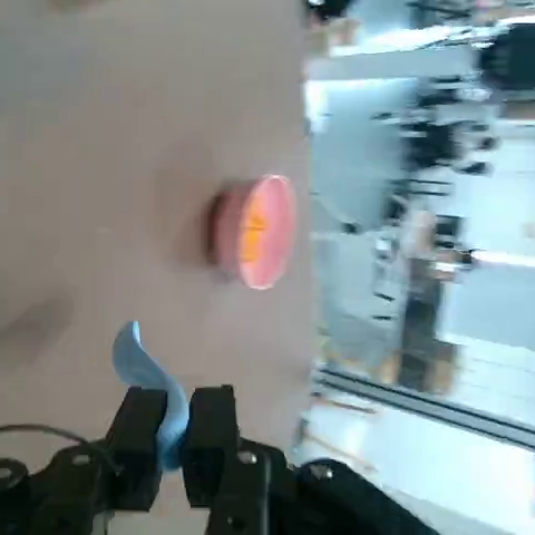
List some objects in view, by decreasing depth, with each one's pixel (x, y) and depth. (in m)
- orange object: [255, 220], 0.547 m
- pink bowl: [254, 224], 0.545 m

